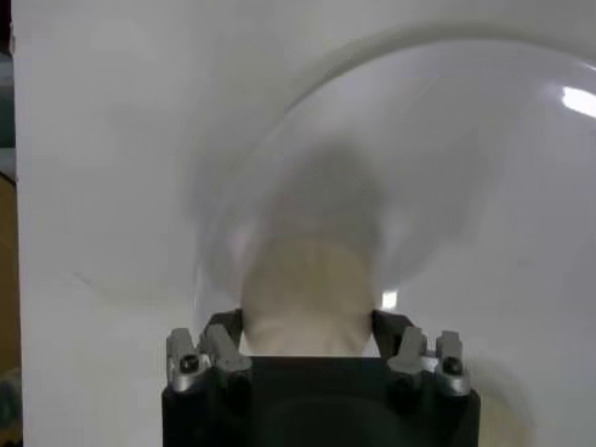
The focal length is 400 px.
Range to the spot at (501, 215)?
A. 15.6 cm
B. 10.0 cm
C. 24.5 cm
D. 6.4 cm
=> C.
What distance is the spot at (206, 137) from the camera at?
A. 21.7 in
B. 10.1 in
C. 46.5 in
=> B.
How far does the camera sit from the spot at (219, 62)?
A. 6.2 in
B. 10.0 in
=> B.
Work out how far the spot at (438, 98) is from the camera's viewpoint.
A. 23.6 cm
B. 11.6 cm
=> A.
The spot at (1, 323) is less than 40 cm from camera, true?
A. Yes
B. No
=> B.
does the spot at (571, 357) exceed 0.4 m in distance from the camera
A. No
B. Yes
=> A.
